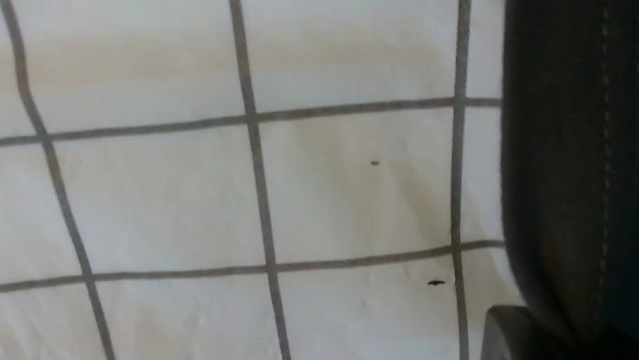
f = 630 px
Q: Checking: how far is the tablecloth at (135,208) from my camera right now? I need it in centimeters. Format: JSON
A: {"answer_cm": 15.8}
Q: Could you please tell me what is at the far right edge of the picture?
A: It is a dark object with a line of stitching running down it.
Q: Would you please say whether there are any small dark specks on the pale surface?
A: Yes, there are small dark specks on the pale surface.
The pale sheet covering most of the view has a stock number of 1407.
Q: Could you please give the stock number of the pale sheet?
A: 1407
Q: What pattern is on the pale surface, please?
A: A grid of gray lines
